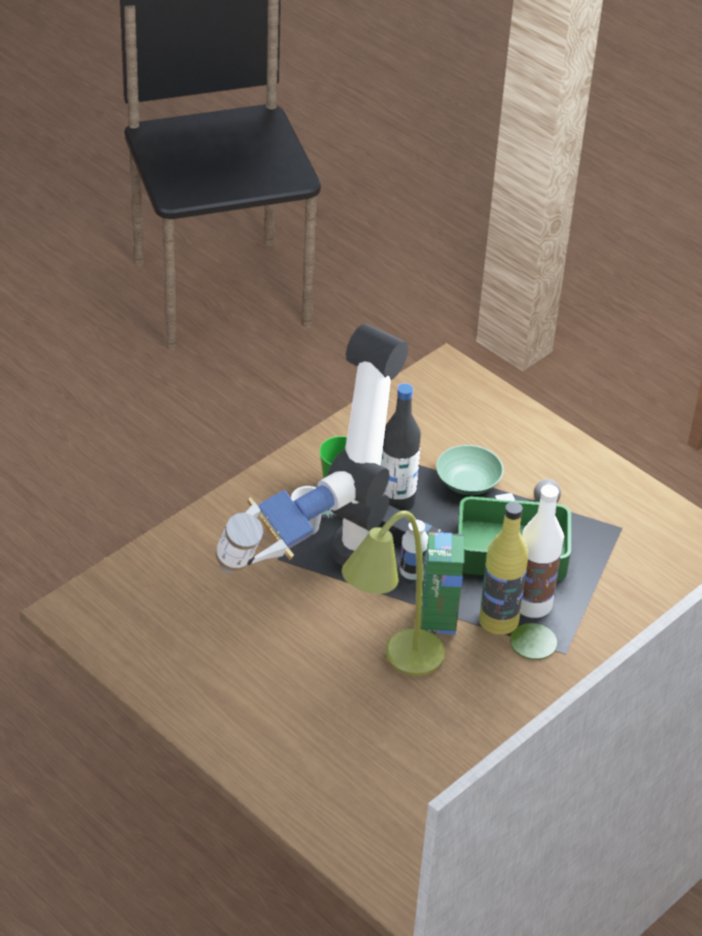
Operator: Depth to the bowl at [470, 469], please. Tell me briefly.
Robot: It's 13.7 ft away.
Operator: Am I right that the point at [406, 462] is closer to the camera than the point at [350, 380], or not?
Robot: yes
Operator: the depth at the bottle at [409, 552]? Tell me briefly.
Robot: I'd say 12.8 ft.
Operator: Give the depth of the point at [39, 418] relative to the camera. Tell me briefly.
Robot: 17.1 ft, roughly.
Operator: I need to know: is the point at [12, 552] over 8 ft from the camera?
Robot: yes
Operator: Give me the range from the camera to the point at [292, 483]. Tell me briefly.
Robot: 13.6 ft.
